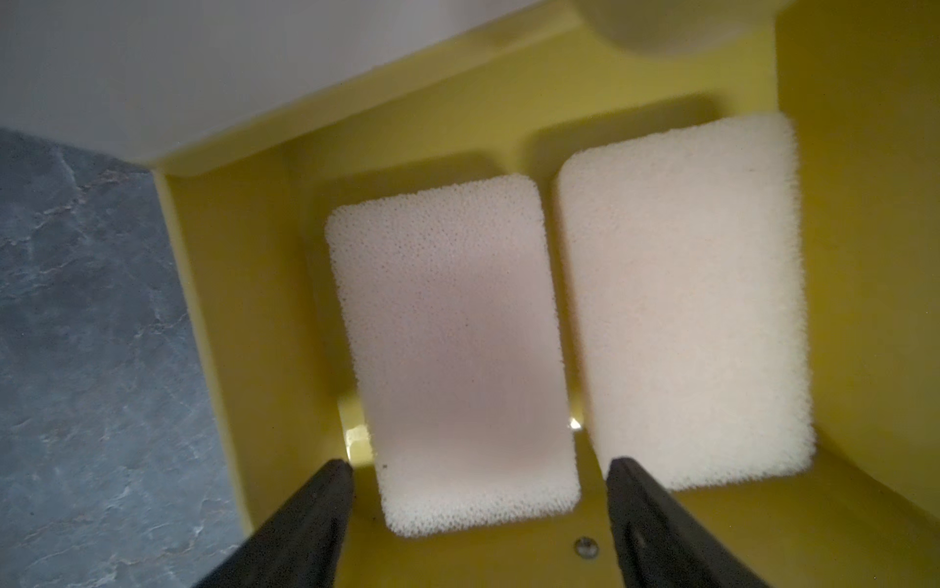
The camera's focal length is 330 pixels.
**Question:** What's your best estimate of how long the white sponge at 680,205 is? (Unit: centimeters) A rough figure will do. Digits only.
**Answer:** 11

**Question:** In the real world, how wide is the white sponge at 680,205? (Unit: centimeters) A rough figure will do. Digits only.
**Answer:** 7

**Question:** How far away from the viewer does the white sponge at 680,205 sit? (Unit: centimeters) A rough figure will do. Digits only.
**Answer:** 10

